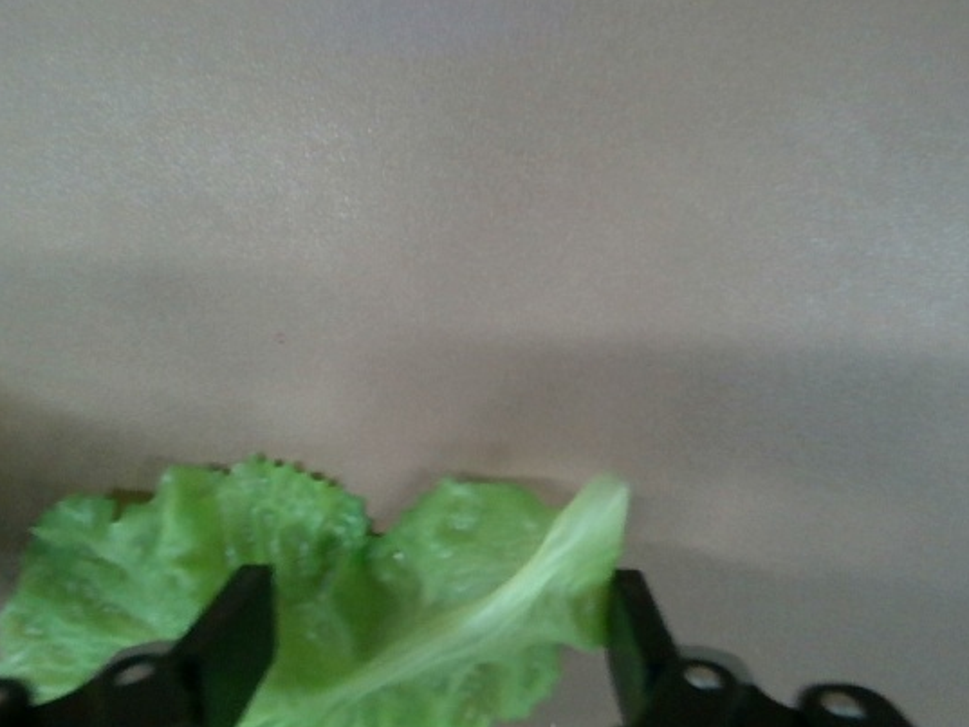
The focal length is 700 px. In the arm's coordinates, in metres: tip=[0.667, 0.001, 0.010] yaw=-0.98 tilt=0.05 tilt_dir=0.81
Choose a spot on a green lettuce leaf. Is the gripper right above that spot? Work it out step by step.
Green lettuce leaf: at (424, 628)
Spot straight below the gripper: (446, 596)
Gap right in the picture: about -0.003 m
Gap up in the picture: about 0.001 m
Picture right, in the arm's axes = (cos(yaw), sin(yaw)) = (cos(-0.98), sin(-0.98)) = (0.557, -0.830)
Picture up, in the arm's axes = (-sin(yaw), cos(yaw)) = (0.830, 0.557)
Move = gap right * picture right + gap up * picture up = -0.003 * (0.557, -0.830) + 0.001 * (0.830, 0.557) = (-0.001, 0.003) m
New position = tip + move = (0.667, 0.001) + (-0.001, 0.003) = (0.666, 0.004) m
Length of the move = sqrt((-0.001)^2 + 0.003^2) = 0.003 m
Lined up (within 0.02 m)? 0.003 < 0.02, so yes
